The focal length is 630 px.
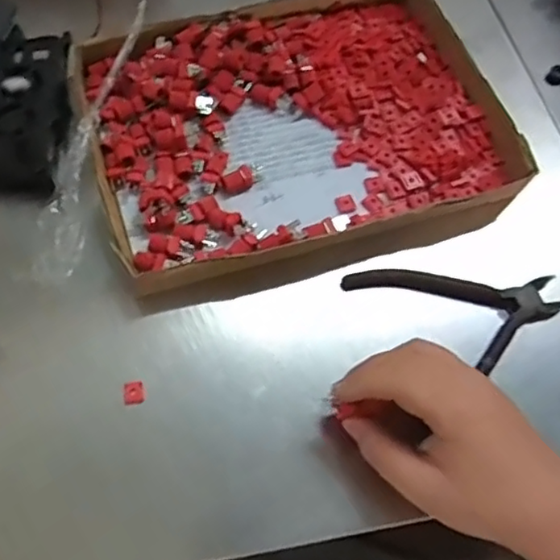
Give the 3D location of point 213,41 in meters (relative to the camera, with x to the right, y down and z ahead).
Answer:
(-0.057, -0.202, 0.527)

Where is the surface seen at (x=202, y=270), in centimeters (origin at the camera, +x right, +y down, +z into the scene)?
(-5.4, -0.7, 43.3)

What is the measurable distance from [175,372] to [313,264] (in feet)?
0.758

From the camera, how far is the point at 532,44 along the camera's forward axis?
23.71 inches

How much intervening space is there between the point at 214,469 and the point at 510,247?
1.154 ft

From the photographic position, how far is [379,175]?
20.00 inches

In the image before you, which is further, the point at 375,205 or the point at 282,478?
the point at 282,478

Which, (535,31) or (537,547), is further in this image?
(535,31)

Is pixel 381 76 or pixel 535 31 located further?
pixel 535 31

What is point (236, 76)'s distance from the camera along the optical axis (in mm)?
529

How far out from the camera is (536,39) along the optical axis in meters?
0.609

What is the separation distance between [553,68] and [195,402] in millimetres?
447

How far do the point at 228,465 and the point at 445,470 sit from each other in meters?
0.289

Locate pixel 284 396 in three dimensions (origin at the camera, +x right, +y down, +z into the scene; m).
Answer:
(0.003, 0.110, 0.614)

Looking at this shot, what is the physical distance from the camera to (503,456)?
14.16 inches

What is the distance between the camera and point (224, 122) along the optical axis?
1.683 ft

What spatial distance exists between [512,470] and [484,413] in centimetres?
3.2

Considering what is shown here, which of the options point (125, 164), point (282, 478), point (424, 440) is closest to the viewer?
point (424, 440)

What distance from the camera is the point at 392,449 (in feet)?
1.251

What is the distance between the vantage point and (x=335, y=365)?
619 millimetres

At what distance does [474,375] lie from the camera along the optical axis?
385 millimetres

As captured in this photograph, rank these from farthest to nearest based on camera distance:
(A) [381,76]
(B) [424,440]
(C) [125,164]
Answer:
(A) [381,76]
(C) [125,164]
(B) [424,440]

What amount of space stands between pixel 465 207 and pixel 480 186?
58mm
